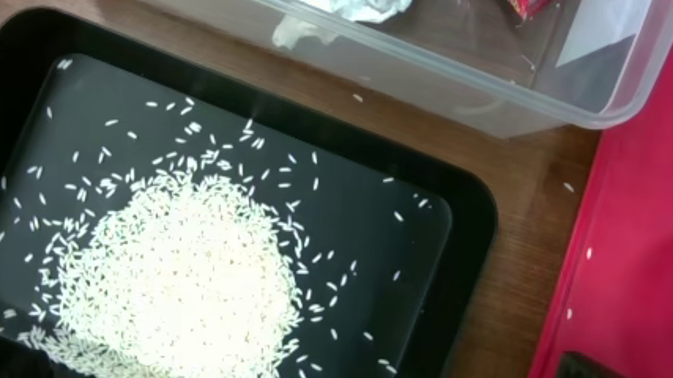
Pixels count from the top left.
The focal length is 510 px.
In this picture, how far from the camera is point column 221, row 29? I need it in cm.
28.8 cm.

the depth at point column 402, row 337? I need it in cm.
28.8 cm.

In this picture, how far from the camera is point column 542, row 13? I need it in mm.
308 mm.

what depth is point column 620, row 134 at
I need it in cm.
30.7 cm.

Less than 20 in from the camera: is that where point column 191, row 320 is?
Yep.

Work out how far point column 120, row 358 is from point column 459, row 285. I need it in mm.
188 mm.

